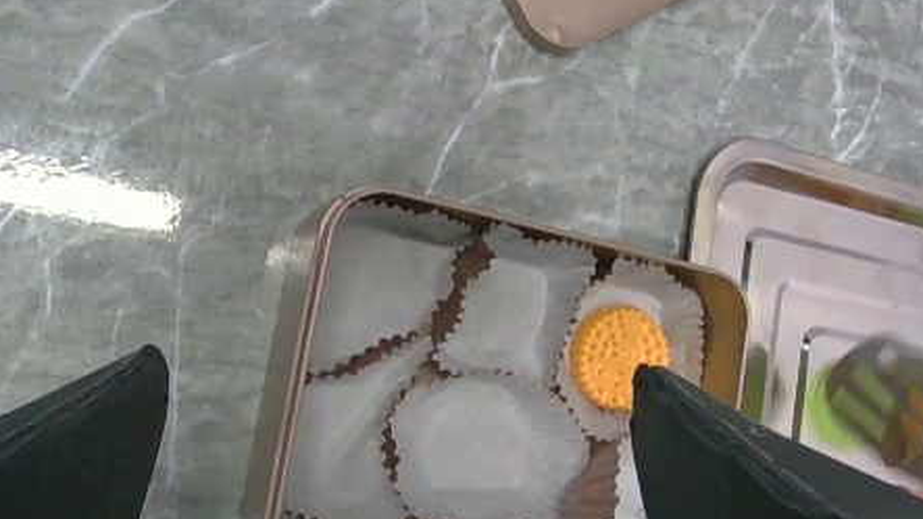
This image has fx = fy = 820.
Want the round orange cookie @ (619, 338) farther from the image centre? Push it from which side, right or left? Format: JSON
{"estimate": "left"}

Moving sideways at a steady speed, the tray @ (840, 255) would exit the picture slowest by heading which way, right or left? Format: JSON
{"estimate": "left"}

